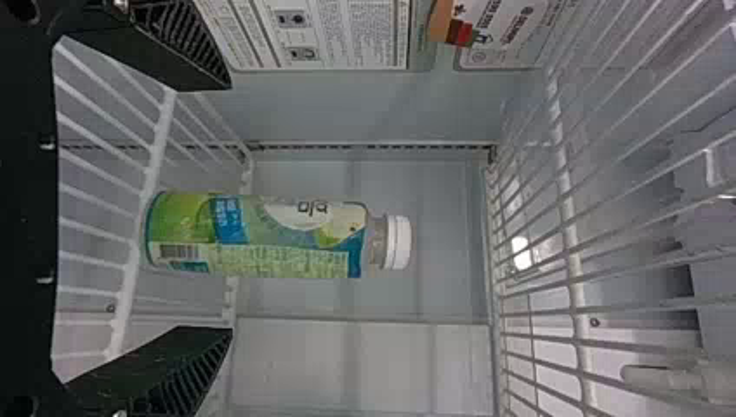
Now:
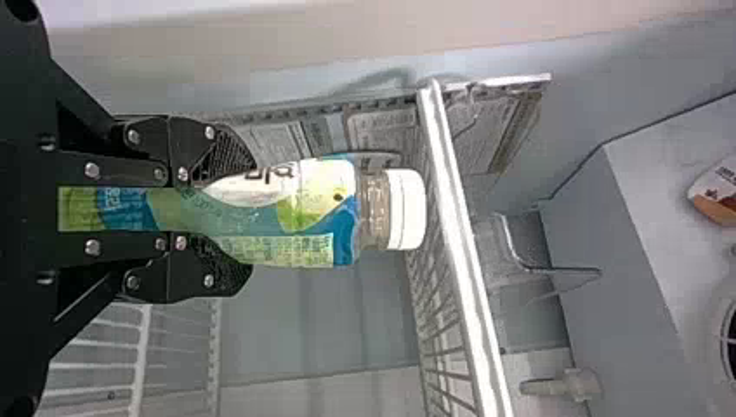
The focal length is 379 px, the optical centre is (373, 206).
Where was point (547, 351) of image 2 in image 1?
[663, 332]
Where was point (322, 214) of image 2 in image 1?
moved
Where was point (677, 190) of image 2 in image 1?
out of view
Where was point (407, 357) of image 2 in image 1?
[473, 313]
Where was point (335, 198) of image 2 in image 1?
moved
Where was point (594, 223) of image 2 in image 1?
out of view
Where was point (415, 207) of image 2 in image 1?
moved
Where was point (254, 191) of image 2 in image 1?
moved
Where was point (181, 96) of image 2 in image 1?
out of view
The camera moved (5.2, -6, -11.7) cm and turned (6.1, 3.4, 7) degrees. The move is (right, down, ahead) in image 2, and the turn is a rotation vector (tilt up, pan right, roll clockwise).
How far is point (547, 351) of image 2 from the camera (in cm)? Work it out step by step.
Match in image 1: (663, 332)
Lens distortion: small
Without the rotation = (663, 332) rotated by (-6.1, -3.4, -7) degrees = (654, 336)
Disparity in x = 654 − 547 = 107 px
Pixels from centre = 654 − 373 = 281 px
Depth = (focal length × move right − pixels from centre × move ahead) ÷ disparity = (379 × 5.2 − 281 × (-11.7)) ÷ 107 = (1970.8 − (-3287.7)) ÷ 107 = 5258.5 ÷ 107 = 49.1 cm
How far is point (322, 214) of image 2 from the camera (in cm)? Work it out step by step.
Match in image 1: it moved, so can't triangulate
Depth by eye ≈ 13.7 cm
